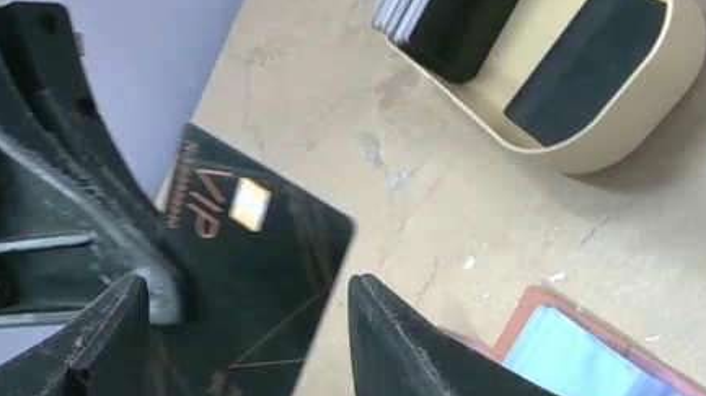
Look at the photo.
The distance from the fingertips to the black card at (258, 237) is 2 centimetres.
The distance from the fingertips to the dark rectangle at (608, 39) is 29 centimetres.
